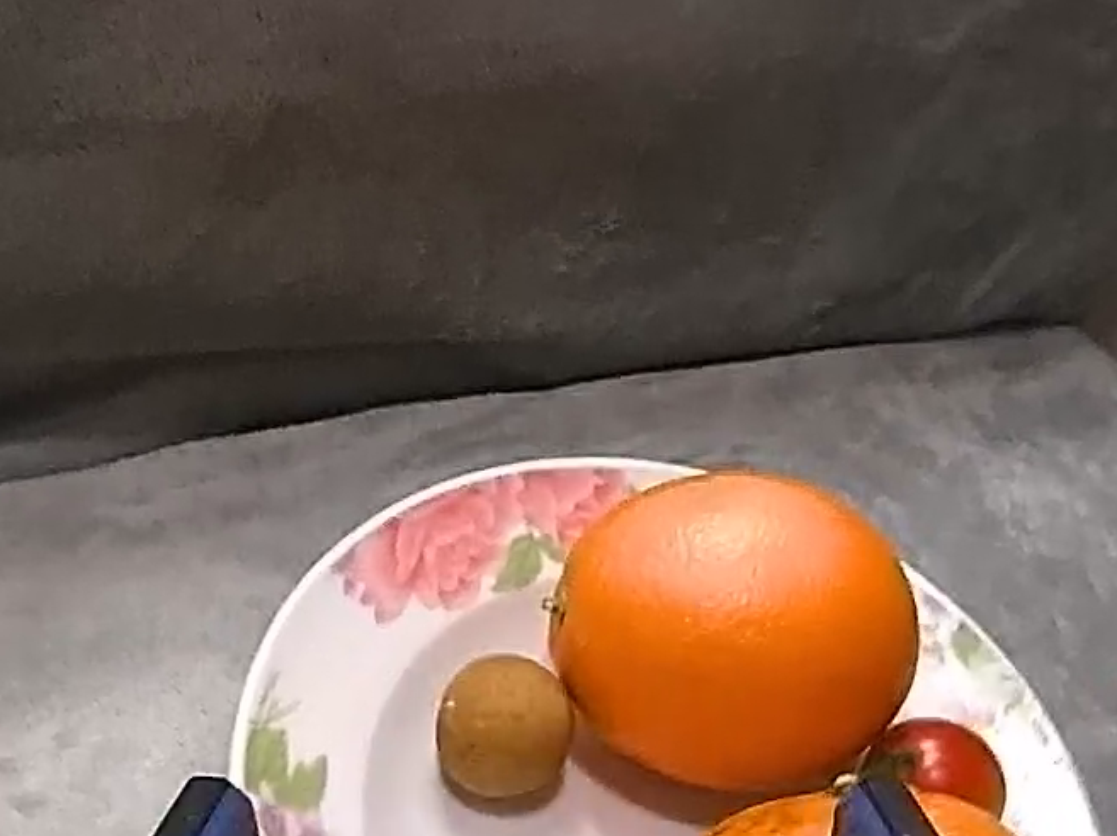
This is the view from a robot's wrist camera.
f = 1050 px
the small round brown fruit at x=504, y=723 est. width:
1.0 in
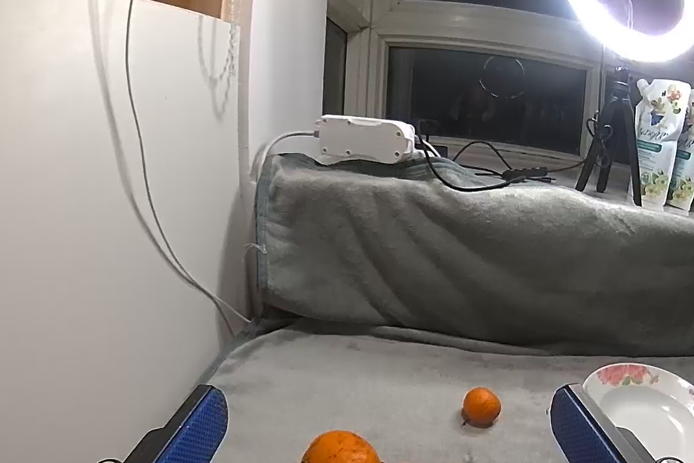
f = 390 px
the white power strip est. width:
2.1 in
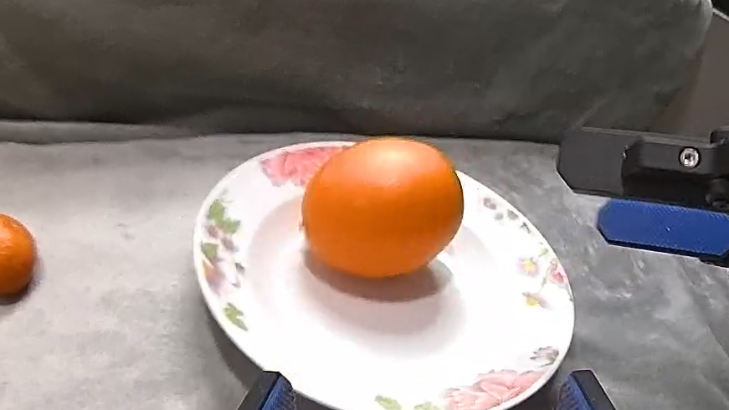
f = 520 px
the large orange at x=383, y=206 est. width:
2.9 in
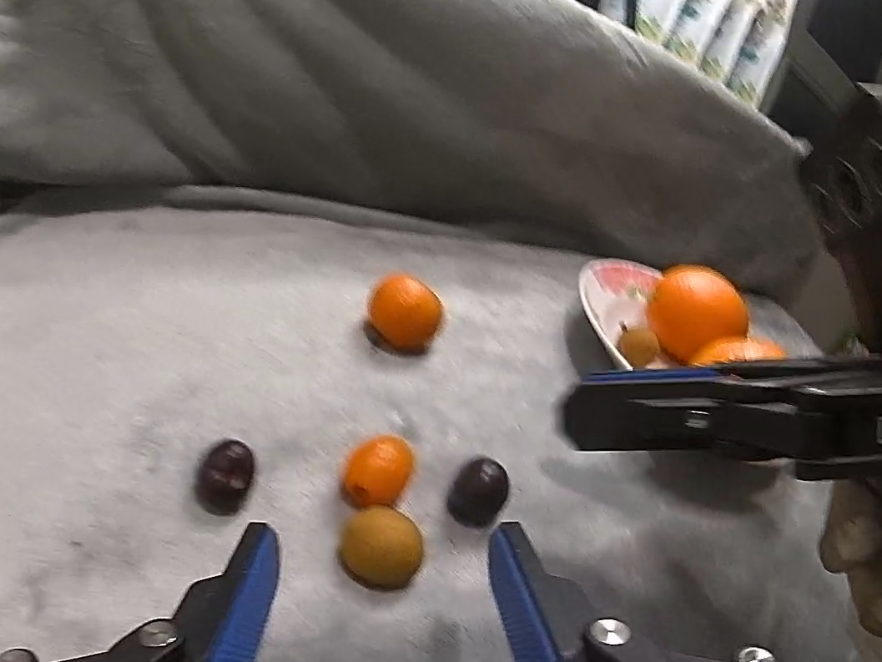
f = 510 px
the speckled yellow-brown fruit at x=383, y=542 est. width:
1.0 in
